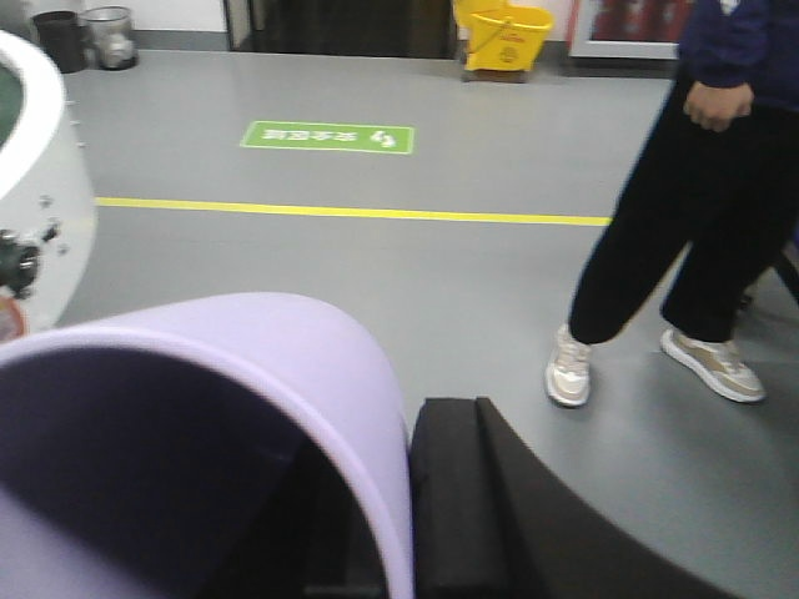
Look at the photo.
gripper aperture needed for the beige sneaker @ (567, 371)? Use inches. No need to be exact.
4 inches
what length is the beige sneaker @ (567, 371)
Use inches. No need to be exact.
8 inches
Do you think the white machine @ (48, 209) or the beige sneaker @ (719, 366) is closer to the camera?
the white machine
